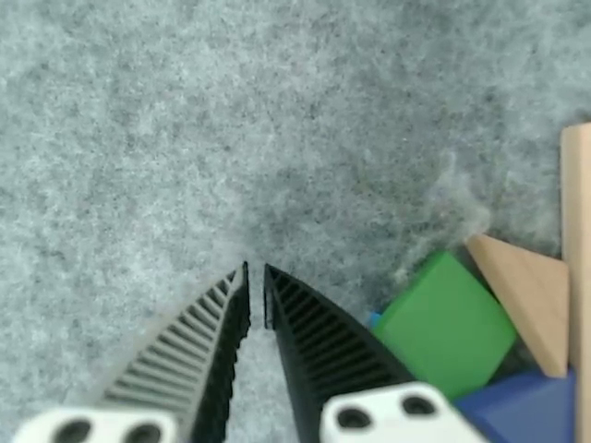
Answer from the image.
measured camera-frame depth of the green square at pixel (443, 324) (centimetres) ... 11.9
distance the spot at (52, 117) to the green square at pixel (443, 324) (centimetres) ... 12.9
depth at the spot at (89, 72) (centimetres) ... 12.6
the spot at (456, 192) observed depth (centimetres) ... 12.9
